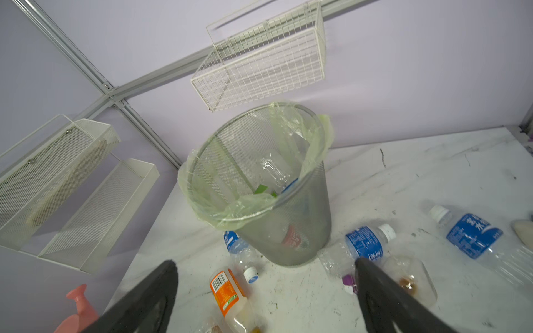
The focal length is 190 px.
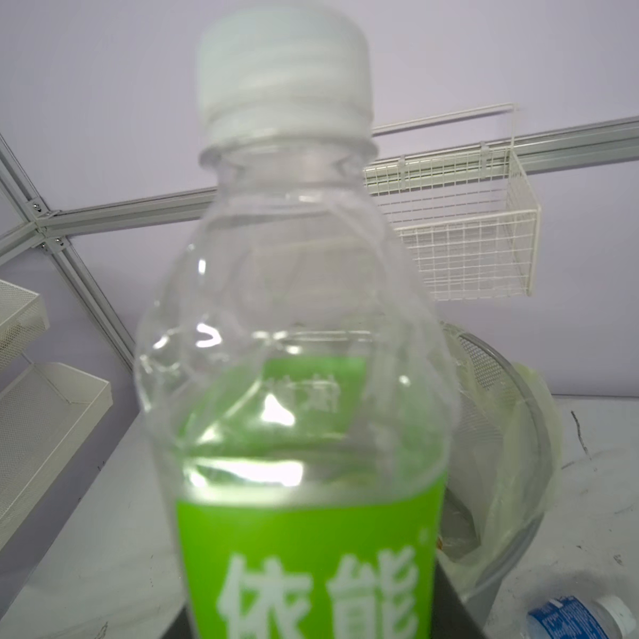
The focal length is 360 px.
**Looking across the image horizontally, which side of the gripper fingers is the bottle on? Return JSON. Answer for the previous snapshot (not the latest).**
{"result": "right"}

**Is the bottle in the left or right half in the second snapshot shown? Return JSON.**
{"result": "right"}

